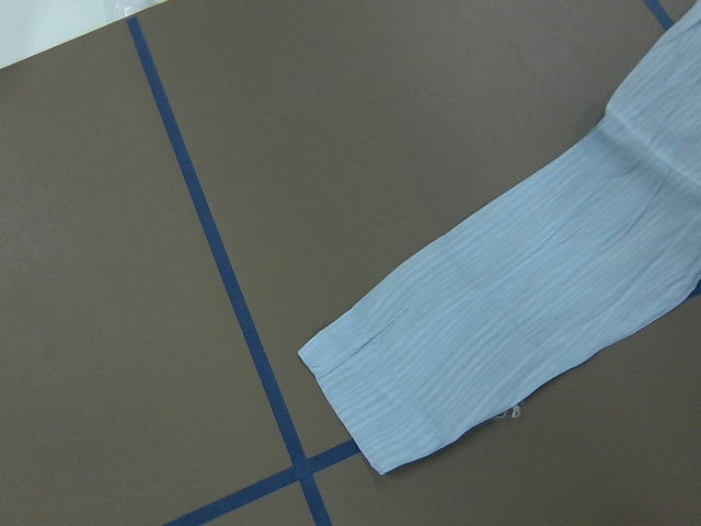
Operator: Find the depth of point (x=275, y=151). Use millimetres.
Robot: 395
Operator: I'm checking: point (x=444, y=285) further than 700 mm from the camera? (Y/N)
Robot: N.
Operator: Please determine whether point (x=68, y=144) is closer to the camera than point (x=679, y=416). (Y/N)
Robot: N.
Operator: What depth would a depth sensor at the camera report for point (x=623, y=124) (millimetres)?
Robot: 381
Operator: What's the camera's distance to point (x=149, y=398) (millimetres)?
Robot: 353
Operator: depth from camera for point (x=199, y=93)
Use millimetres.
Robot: 412
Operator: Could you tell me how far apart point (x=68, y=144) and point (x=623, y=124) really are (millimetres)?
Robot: 431
